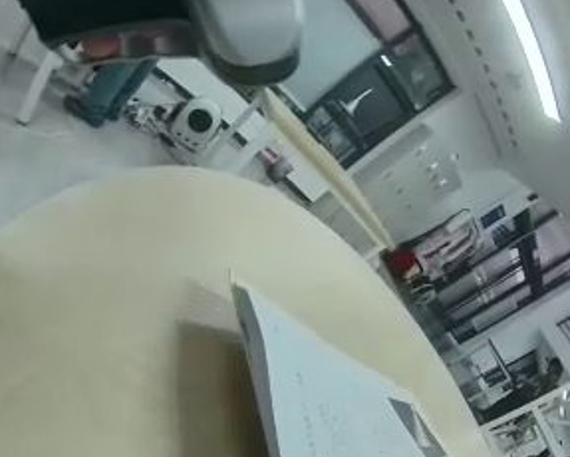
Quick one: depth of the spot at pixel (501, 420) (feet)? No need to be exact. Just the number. 5
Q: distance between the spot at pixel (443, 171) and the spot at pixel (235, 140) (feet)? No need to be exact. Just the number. 9
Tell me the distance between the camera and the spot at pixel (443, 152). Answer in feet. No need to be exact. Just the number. 12
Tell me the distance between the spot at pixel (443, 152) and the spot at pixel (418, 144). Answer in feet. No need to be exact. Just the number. 1
